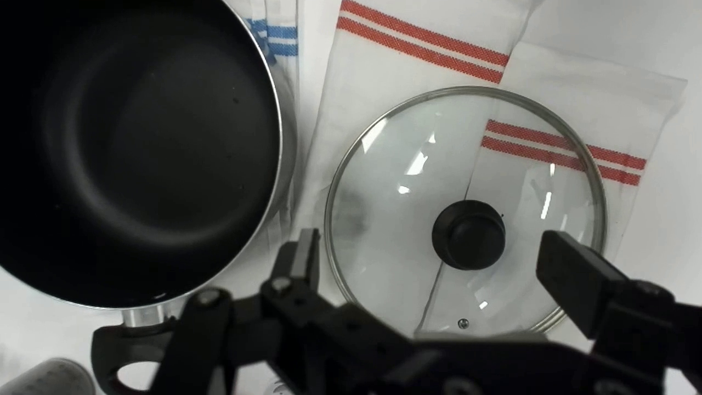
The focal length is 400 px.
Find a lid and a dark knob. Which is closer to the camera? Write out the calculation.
Lid: pixel (469, 174), depth ≈ 36.8 cm
Dark knob: pixel (469, 225), depth ≈ 33.0 cm
Comparison: 33.0 < 36.8
Closer to the camera: dark knob
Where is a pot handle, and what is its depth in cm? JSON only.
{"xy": [128, 343], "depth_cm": 29.3}
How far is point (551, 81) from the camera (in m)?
0.35
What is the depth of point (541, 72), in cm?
35.0
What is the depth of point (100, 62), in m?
0.36
